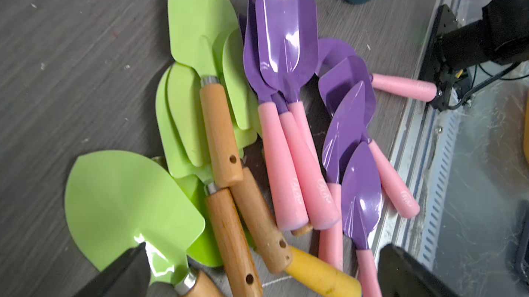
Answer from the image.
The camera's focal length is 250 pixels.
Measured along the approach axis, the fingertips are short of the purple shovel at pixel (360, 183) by 16.4 cm.
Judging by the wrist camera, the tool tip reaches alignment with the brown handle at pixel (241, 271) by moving down.
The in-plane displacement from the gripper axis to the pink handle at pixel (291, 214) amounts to 2.5 cm right and 5.7 cm down.
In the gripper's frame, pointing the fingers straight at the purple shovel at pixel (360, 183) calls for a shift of 11.8 cm right and 10.1 cm down.
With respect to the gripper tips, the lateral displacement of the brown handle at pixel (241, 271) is 1.2 cm left.
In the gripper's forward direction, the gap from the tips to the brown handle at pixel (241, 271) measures 5.2 cm.
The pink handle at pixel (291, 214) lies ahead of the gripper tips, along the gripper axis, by 7.7 cm.
